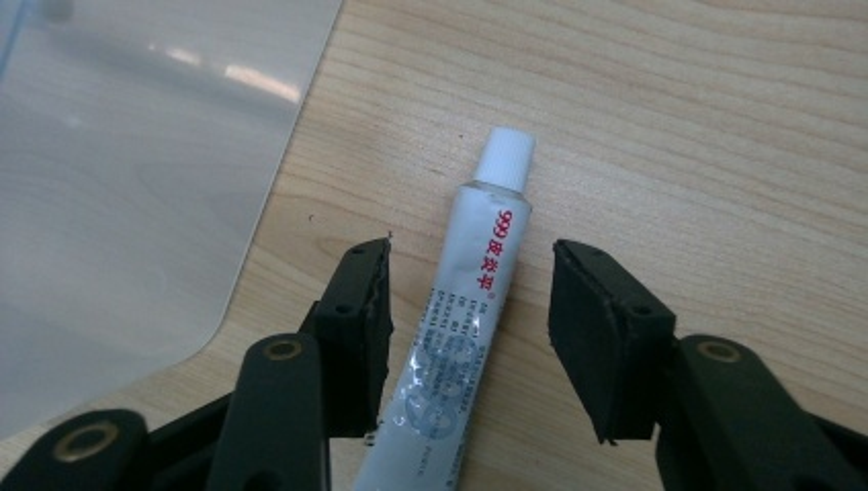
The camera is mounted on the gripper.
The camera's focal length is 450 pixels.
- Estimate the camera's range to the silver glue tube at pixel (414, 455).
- about 13 centimetres
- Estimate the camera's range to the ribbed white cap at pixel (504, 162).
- about 12 centimetres
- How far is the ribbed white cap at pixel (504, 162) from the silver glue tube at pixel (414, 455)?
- about 9 centimetres
